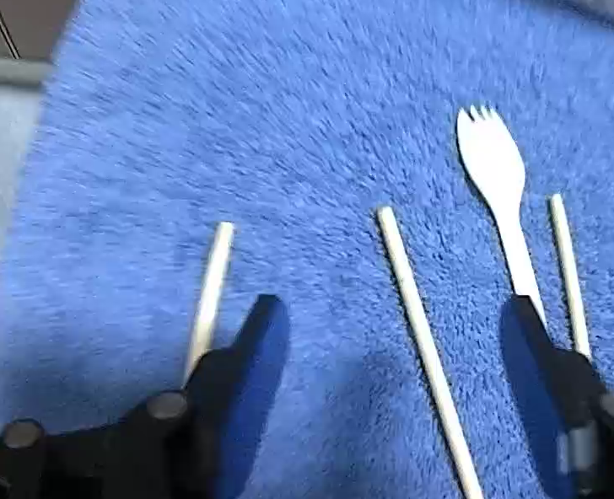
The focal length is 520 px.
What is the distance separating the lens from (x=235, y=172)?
19.1cm

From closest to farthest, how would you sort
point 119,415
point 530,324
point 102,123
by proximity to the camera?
point 530,324 < point 119,415 < point 102,123

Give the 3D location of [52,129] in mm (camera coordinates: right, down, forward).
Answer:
(-103, -43, 185)

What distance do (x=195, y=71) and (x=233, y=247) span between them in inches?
2.91

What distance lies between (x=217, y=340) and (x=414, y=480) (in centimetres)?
8.5

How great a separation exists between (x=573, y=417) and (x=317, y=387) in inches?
4.48

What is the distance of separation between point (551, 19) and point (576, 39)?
1.8 cm

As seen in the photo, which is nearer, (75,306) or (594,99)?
(75,306)

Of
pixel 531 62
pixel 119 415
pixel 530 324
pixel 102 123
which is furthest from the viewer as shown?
pixel 531 62

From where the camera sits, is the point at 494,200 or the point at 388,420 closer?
the point at 388,420

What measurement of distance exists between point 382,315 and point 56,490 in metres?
0.13

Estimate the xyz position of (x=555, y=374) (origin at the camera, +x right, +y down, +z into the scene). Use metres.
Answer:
(0.042, 0.023, 0.082)

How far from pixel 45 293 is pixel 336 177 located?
119 millimetres

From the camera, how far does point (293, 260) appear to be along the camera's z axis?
0.19m

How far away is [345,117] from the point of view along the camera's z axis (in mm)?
202

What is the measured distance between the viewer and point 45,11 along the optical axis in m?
0.48

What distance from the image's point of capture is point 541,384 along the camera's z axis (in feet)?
0.27

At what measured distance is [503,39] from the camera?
0.23m

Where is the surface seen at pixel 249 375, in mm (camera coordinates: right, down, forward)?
(-11, 24, 96)

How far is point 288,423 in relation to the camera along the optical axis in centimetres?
17.3

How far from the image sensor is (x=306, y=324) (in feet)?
0.60

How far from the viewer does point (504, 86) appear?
218mm

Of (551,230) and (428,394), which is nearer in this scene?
(428,394)
